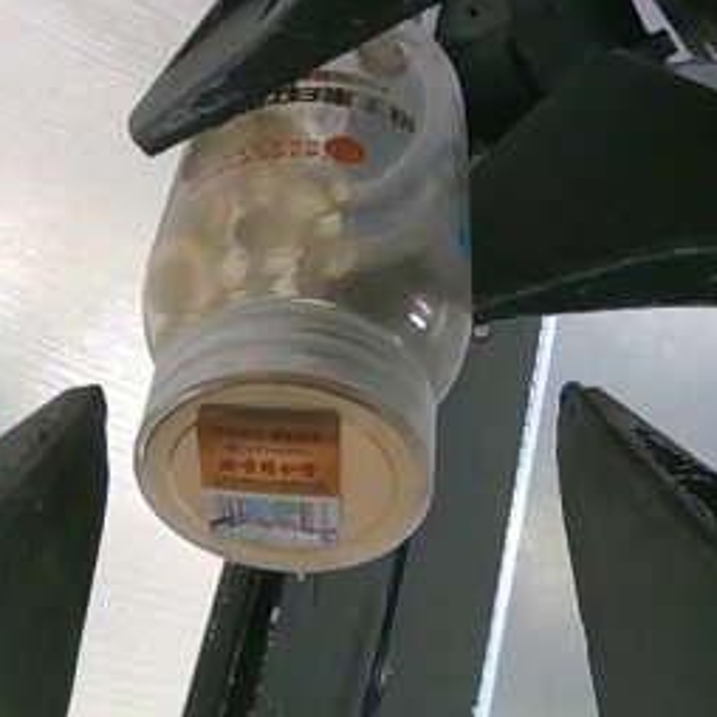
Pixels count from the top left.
Tell me the width of the orange sticker @ column 252, row 450 in the real world.
[a] 0.039 m [b] 0.019 m
Answer:
[b] 0.019 m
I want to know how far the bottle @ column 309, row 303 is from the orange sticker @ column 252, row 450.
[a] 0.010 m [b] 0.021 m
Answer:
[b] 0.021 m
Range to the bottle?
[a] 0.072 m [b] 0.147 m [c] 0.035 m
Answer:
[b] 0.147 m
